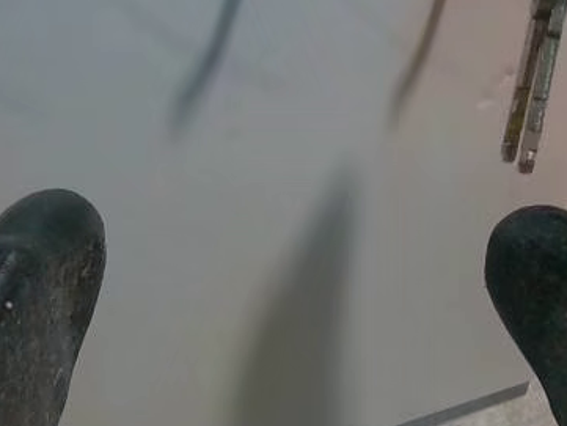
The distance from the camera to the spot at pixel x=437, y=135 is 19 centimeters.
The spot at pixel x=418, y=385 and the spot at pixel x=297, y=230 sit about 8 centimeters from each other.
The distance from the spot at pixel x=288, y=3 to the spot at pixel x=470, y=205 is 9 centimeters.
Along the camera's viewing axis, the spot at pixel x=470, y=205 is 21 centimeters out.
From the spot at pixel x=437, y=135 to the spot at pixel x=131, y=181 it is 9 centimeters.
